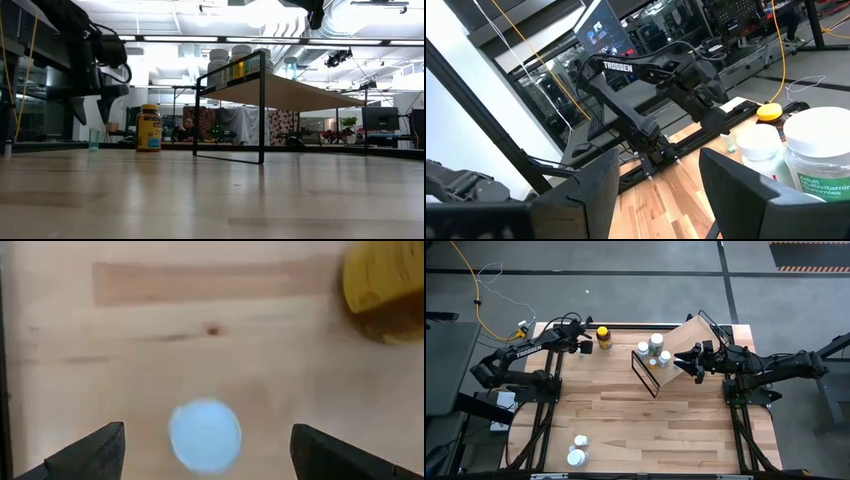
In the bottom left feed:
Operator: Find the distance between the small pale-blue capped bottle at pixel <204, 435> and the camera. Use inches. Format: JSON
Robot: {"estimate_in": 4.6}
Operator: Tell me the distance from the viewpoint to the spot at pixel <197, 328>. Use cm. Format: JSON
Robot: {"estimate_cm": 17.7}
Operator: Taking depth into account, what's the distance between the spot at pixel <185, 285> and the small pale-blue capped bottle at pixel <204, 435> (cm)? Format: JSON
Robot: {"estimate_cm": 9.3}
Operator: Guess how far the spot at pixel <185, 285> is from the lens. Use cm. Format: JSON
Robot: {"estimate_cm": 17.9}
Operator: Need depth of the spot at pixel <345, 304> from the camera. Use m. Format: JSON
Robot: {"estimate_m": 0.191}
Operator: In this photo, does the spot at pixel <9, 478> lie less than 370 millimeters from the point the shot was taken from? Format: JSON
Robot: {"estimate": true}
